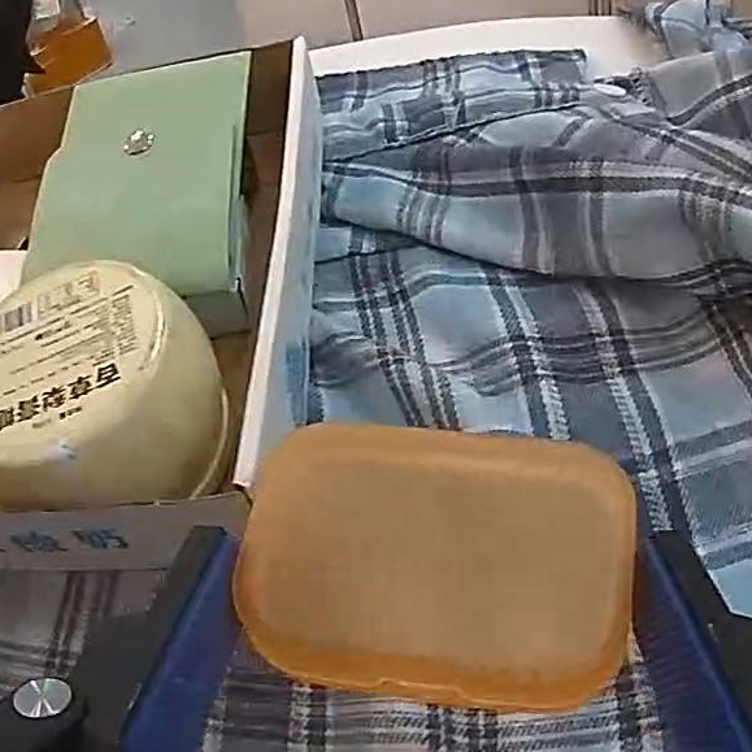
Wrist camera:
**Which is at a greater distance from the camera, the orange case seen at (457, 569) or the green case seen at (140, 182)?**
The green case.

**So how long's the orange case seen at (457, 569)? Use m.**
0.058 metres.

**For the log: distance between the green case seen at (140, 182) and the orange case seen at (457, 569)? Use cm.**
17.5 centimetres.

